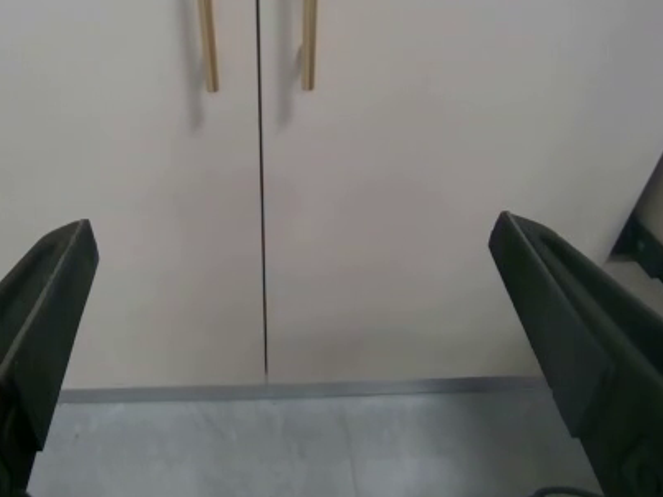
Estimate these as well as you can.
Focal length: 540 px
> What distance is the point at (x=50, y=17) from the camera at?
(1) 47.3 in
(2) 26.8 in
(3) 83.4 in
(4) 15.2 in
4
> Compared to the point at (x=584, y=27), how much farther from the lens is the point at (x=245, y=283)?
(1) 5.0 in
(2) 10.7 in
1
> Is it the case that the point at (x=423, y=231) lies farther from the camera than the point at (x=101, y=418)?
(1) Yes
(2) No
2
